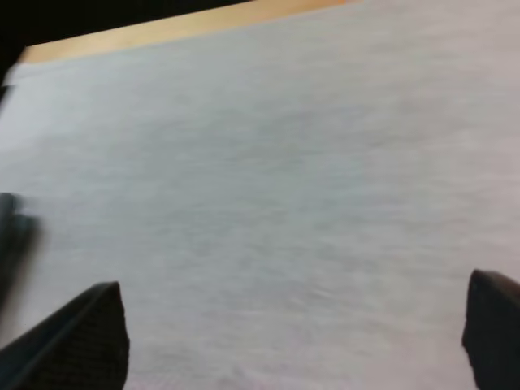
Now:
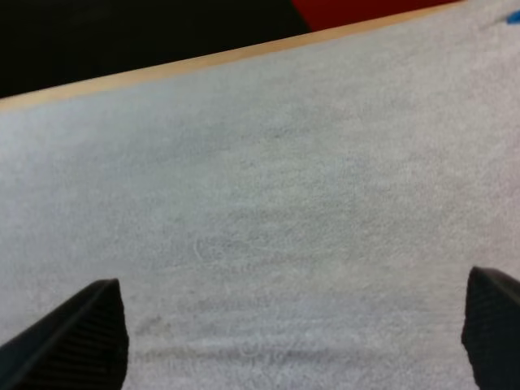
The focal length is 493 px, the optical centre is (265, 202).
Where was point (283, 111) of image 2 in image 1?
[381, 101]
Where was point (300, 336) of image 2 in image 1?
out of view
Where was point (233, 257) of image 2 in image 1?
[325, 312]
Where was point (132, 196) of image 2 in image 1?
[212, 202]
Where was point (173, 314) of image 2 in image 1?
[265, 374]
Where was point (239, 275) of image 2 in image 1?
[332, 338]
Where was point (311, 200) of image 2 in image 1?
[414, 249]
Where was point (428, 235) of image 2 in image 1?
out of view
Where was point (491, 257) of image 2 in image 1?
out of view
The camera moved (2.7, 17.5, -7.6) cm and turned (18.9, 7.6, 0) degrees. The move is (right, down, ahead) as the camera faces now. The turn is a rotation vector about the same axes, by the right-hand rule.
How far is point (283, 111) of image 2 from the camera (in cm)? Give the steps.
In image 1: (381, 101)
Lens distortion: small
With the camera's turn undone = (381, 101) rotated by (-18.9, -7.6, 0) degrees = (312, 266)
Disparity in y = 266 - 111 = 155 px
Pixels from centre = 266 - 202 = 64 px
Depth = (focal length · move down - pixels from centre · move ahead) / disparity = (493 · 17.5 - 64 · (-7.6)) / 155 = (8627.5 - (-486.4)) / 155 = 9113.9 / 155 = 58.8 cm
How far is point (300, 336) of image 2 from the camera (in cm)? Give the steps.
In image 1: out of view, so can't triangulate
Depth by eye ≈ 36.7 cm
